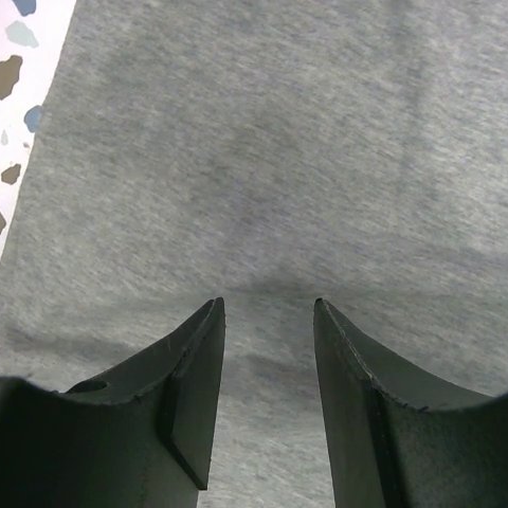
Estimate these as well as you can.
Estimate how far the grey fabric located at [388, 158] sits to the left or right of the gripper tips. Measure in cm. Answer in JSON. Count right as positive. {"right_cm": 4.7}
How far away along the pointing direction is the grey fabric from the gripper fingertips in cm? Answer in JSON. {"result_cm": 5.4}
